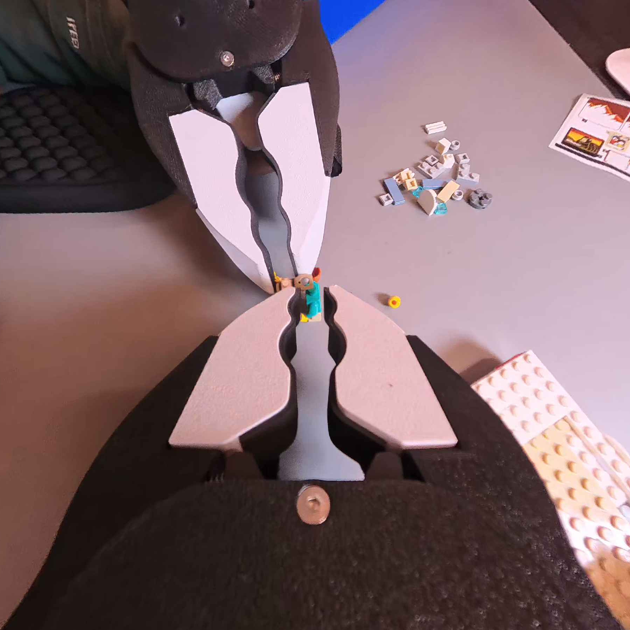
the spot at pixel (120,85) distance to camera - 23.2 cm
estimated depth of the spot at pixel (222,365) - 8.4 cm
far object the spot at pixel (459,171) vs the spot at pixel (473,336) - the spot at pixel (459,171)
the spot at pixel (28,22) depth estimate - 21.0 cm
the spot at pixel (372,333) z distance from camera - 9.7 cm
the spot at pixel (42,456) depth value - 15.8 cm
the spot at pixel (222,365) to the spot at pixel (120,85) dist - 29.0 cm
